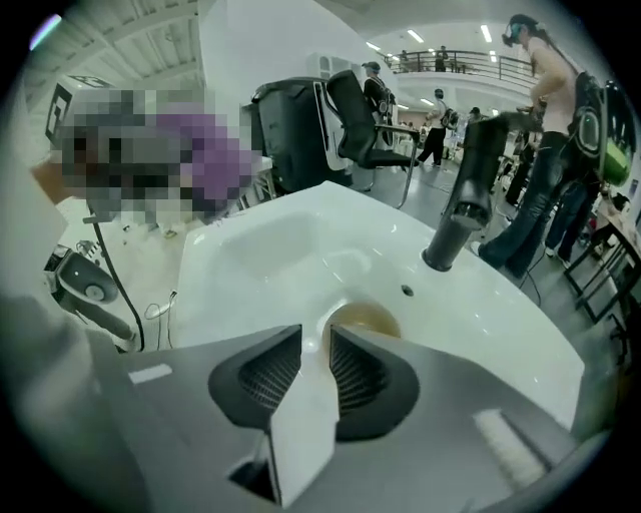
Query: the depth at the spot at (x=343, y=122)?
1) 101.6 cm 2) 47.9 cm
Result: 1)
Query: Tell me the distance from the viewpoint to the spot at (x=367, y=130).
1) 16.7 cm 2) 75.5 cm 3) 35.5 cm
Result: 2)
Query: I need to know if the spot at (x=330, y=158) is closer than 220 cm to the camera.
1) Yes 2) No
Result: 1)
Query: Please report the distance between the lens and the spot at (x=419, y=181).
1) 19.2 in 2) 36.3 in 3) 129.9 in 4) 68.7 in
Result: 4)
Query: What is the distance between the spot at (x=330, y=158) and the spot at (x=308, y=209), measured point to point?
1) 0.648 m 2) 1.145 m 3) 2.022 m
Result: 2)
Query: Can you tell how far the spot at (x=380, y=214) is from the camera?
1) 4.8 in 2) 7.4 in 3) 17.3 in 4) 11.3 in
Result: 4)
